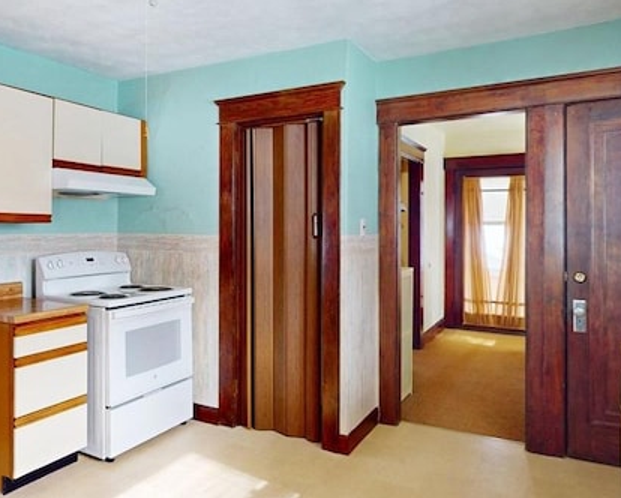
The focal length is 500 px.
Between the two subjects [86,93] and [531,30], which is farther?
[86,93]

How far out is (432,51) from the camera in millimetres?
3191

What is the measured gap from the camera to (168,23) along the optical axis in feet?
8.99

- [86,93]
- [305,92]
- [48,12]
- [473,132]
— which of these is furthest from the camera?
[473,132]

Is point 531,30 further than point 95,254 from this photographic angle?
No

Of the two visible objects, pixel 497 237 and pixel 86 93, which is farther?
pixel 497 237

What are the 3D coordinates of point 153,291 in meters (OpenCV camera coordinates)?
(-1.04, 0.28, 3.31)

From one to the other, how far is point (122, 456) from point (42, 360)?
0.79 m

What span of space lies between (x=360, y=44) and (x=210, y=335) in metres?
2.14

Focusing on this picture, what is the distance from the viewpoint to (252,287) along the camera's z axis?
3403 mm

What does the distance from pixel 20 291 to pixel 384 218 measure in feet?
7.88

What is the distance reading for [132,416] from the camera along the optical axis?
2993 mm

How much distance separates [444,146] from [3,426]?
5.66 metres

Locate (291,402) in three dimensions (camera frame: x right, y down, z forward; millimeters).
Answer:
(-123, 993, 3287)

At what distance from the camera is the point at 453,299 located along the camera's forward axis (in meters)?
6.76

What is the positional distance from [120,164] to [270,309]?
1.43 m

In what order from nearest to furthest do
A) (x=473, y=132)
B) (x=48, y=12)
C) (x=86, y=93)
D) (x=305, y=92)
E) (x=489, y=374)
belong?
1. (x=48, y=12)
2. (x=305, y=92)
3. (x=86, y=93)
4. (x=489, y=374)
5. (x=473, y=132)

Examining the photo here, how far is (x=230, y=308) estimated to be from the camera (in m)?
3.36

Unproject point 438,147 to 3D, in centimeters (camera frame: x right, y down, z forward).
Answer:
(159, -127, 624)

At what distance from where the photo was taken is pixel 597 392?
9.61ft

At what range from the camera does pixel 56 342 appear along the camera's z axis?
105 inches

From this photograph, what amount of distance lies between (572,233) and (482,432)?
1.43 m

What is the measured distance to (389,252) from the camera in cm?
343
